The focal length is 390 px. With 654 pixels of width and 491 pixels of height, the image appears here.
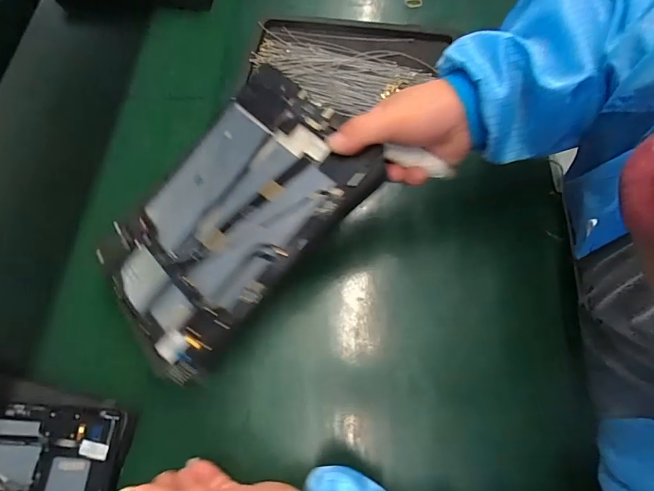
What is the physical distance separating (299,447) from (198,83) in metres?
0.43

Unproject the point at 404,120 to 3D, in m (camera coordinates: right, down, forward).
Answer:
(0.056, -0.090, 0.284)

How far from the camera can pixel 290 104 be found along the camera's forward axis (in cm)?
33.4

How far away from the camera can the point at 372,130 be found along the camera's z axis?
0.29 meters

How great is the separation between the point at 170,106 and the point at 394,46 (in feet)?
0.93

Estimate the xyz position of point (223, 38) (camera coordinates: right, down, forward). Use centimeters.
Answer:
(-13.1, -26.2, 50.0)

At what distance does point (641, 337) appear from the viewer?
0.23m

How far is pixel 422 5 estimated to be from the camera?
20.26 inches

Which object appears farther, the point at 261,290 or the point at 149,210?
the point at 149,210

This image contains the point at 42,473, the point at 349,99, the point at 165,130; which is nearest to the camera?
the point at 42,473

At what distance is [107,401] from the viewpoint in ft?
1.12

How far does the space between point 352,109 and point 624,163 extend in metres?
0.27

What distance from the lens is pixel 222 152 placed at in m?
0.35

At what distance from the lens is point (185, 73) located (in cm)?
48.1

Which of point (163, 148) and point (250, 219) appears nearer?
point (250, 219)

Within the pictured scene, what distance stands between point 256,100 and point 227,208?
0.10 m

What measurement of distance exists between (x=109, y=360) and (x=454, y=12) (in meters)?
0.58

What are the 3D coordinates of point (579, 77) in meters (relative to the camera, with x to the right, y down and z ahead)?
(0.156, -0.104, 0.244)

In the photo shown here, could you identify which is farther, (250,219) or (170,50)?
(170,50)

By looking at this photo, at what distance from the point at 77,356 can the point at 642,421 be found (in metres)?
0.48

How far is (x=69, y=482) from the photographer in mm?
315

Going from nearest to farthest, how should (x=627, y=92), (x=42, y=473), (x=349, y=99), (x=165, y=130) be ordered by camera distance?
(x=627, y=92), (x=42, y=473), (x=349, y=99), (x=165, y=130)

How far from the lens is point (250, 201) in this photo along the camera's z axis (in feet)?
1.07
